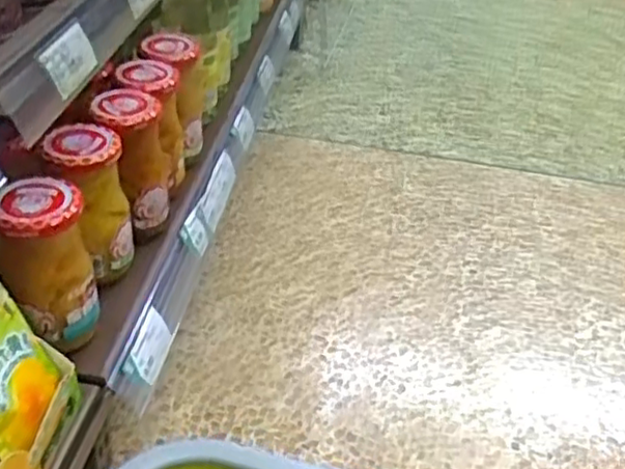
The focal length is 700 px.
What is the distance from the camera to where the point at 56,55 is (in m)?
0.457

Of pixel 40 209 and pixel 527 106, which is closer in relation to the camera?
pixel 40 209

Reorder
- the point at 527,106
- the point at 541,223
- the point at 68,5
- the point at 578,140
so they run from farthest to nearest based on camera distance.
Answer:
1. the point at 527,106
2. the point at 578,140
3. the point at 541,223
4. the point at 68,5

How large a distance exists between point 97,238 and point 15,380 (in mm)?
159

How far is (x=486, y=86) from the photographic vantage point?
1463 millimetres

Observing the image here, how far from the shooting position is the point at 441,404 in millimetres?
719

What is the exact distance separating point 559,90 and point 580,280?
0.663 metres

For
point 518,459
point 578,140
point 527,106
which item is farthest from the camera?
point 527,106

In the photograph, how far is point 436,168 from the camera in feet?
3.707

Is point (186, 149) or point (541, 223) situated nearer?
point (186, 149)

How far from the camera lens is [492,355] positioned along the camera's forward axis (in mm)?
777

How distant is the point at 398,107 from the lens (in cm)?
134.7

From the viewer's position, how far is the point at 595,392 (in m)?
0.748

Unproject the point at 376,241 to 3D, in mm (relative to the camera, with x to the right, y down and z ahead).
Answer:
(87, 9, 942)

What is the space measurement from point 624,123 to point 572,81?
21.2 centimetres

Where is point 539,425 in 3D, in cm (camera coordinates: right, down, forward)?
(22.9, 19.3, 69.6)

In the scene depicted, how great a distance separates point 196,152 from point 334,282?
236 millimetres

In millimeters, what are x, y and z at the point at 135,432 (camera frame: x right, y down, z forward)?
(-166, 185, 665)

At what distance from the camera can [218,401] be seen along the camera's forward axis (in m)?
0.706

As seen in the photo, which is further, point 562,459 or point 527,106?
point 527,106

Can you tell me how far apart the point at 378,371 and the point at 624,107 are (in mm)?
904

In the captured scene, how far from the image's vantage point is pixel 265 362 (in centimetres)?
74.9

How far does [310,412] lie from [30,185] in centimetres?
34.7
